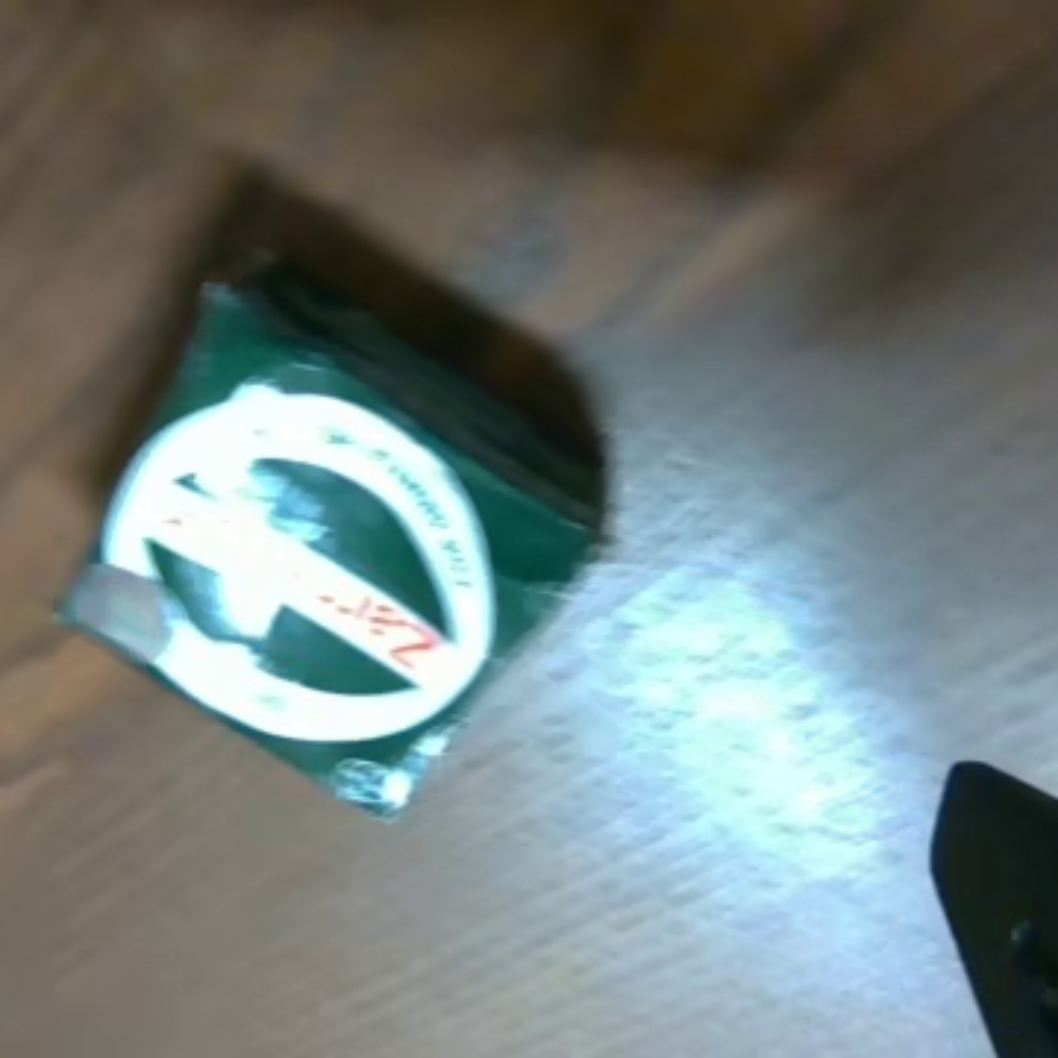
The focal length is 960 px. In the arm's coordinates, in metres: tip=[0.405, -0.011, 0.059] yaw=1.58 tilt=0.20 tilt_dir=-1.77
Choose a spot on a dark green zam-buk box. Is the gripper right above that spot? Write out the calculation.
Dark green zam-buk box: at (348, 542)
Where the gripper would land: (482, 651)
Error right in the picture ≈ -0.019 m
Error up in the picture ≈ 0.015 m
Picture right, in the arm's axes = (cos(yaw), sin(yaw)) = (cos(1.58), sin(1.58)) = (-0.009, 1.000)
Picture up, in the arm's axes = (-sin(yaw), cos(yaw)) = (-1.000, -0.009)
Move = error right × picture right + error up × picture up = -0.019 × (-0.009, 1.000) + 0.015 × (-1.000, -0.009) = (-0.015, -0.019) m
New position = tip + move = (0.405, -0.011) + (-0.015, -0.019) = (0.390, -0.030) m
Distance to move = √((-0.015)² + (-0.019)²) = 0.024 m
Lined up (within 0.02 m)? 0.024 ≥ 0.02, so no
